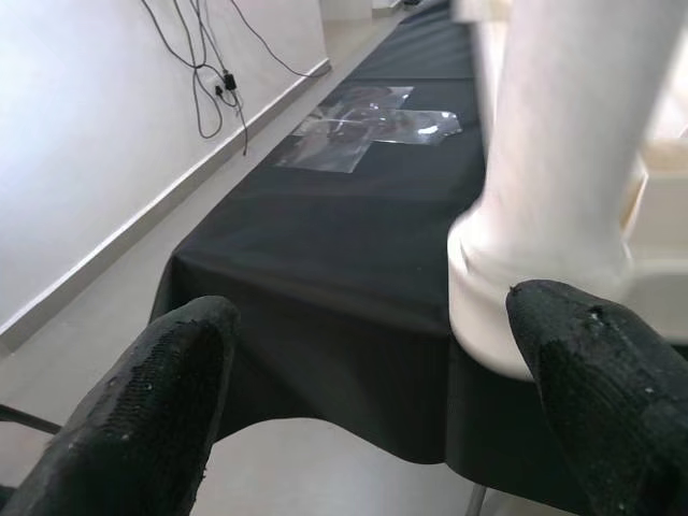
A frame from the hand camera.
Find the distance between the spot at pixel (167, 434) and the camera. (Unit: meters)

0.065 m

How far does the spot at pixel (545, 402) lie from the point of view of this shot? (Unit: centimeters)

8.3 cm

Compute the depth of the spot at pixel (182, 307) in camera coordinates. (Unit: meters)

0.086 m

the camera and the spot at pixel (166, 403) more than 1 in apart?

yes

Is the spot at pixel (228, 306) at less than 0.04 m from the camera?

no

